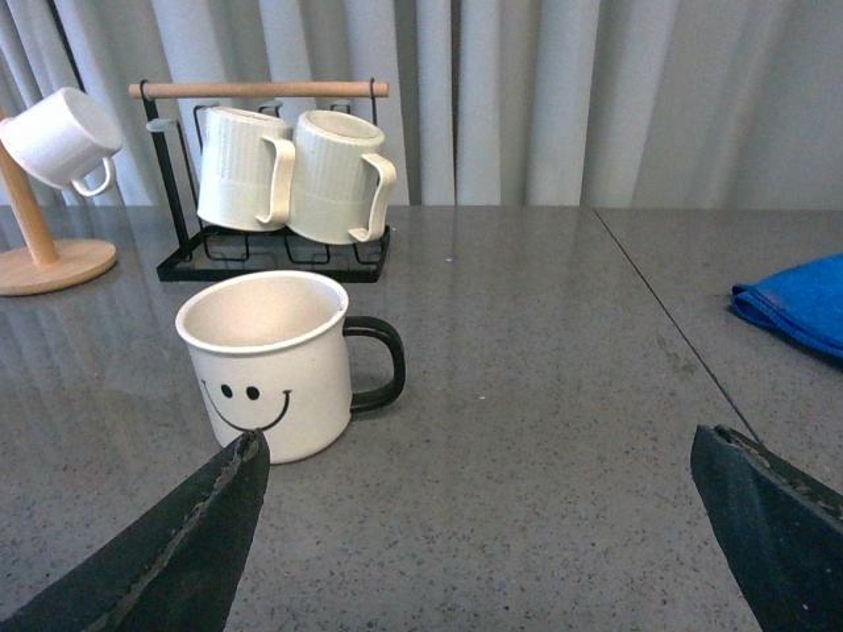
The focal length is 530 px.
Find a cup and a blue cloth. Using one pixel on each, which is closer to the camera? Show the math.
Cup: pixel (279, 348), depth: about 26.6 cm
Blue cloth: pixel (797, 302), depth: about 42.5 cm
Depths: 26.6 < 42.5
Answer: cup
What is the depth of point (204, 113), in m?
0.517
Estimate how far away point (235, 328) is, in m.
0.329
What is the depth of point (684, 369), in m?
0.385
